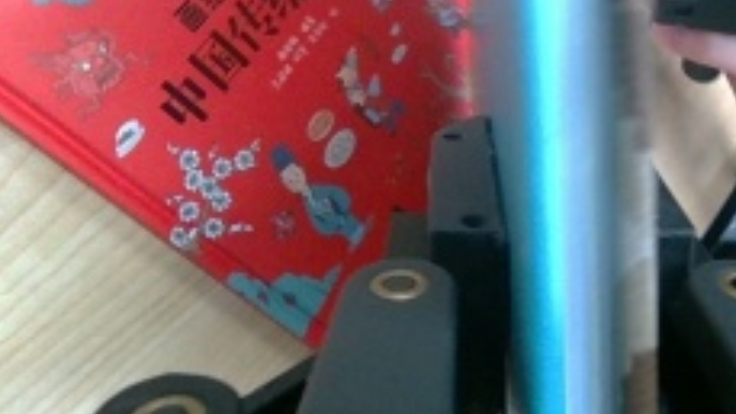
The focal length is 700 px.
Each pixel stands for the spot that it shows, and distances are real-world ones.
The direct distance between pixel (258, 332) and pixel (380, 36) works out to 12.6 centimetres.
Taking depth into account, pixel (637, 223) and pixel (229, 223) are 19.8 centimetres apart.
From pixel (258, 113) to pixel (43, 24) it is 7.2 centimetres.
Pixel (258, 332) is at a depth of 26.8 centimetres.
Pixel (316, 59) appears at a camera distance of 27.0 centimetres.
Seen from the camera, of pixel (258, 113) and pixel (637, 223) the further one is pixel (258, 113).
Relative to the camera, pixel (43, 24) sits at a depth of 22.1 centimetres.
